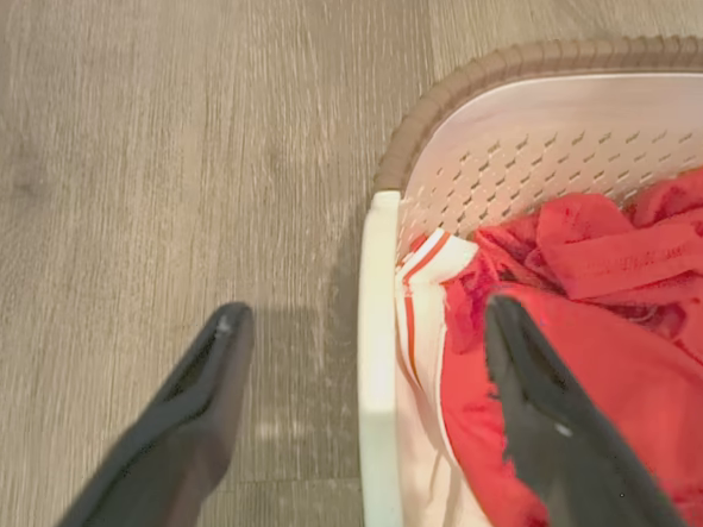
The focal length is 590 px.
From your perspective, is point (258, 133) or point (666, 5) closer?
point (258, 133)

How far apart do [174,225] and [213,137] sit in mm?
58

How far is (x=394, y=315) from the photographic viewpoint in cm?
16.3

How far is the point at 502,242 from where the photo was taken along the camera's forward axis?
0.944ft

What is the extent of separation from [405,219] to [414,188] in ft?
0.039

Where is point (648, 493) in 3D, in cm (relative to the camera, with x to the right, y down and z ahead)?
(3.2, 2.5, 6.2)

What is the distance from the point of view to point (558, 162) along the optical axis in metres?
0.263

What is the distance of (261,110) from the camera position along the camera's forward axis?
0.356 m

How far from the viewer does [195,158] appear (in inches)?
13.60

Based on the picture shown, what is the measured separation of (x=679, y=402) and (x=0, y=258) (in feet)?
1.151

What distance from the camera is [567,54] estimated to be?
0.204 meters

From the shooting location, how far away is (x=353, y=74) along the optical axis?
366 mm

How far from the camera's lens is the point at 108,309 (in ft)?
1.052

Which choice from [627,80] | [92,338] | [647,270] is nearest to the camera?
[627,80]

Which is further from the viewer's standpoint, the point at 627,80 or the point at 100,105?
the point at 100,105

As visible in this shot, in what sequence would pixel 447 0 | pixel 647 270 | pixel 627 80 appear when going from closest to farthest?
pixel 627 80 < pixel 647 270 < pixel 447 0

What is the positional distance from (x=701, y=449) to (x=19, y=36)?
0.435 meters

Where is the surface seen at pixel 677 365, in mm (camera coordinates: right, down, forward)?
(147, 46, 255)

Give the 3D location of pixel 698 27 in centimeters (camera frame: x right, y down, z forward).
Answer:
(24.6, -16.7, 39.1)

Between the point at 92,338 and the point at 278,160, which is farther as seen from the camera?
the point at 278,160

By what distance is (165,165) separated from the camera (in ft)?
1.126

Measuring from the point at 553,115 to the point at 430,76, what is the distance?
0.508 feet

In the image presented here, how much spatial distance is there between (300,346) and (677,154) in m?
0.212
